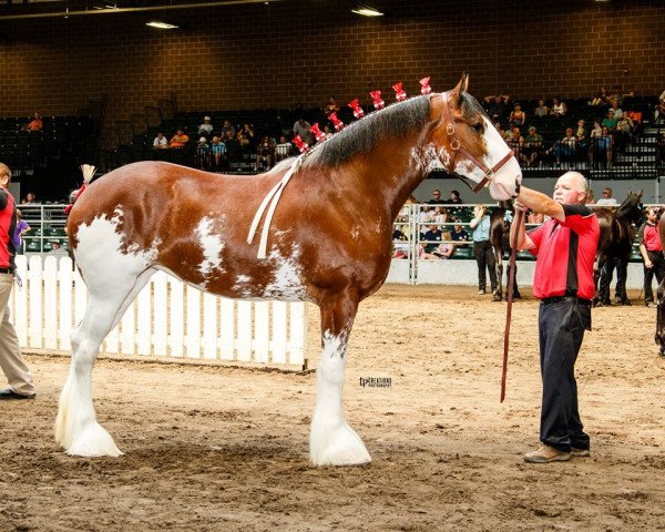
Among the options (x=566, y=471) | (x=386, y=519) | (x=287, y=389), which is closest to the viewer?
(x=386, y=519)

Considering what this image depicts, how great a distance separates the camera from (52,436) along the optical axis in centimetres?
682

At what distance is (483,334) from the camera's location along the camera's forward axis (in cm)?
1337

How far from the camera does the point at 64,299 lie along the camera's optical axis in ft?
36.8

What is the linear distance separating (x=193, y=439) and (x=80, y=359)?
40.8 inches

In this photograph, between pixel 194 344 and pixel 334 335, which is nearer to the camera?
pixel 334 335

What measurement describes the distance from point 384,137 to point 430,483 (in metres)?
2.17

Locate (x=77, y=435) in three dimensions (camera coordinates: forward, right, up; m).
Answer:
(6.17, -1.63, -1.08)

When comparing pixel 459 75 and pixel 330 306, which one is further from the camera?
pixel 459 75

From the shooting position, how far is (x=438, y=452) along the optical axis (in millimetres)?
6363

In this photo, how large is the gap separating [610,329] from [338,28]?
20739 mm

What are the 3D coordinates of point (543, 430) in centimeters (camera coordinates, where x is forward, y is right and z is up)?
(613, 134, -105)

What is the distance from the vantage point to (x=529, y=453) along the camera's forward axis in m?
6.16

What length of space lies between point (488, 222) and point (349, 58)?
540 inches

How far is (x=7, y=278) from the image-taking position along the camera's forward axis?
26.6ft

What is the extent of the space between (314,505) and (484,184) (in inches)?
90.1

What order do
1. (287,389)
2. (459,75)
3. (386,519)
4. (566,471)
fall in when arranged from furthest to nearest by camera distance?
(459,75)
(287,389)
(566,471)
(386,519)

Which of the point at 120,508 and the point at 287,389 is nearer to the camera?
the point at 120,508

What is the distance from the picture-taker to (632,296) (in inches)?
770

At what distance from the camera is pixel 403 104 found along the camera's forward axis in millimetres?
6145

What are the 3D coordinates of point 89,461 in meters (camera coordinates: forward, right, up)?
(5.99, -1.51, -1.22)

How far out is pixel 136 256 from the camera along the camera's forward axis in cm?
622

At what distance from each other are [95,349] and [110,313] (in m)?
0.26
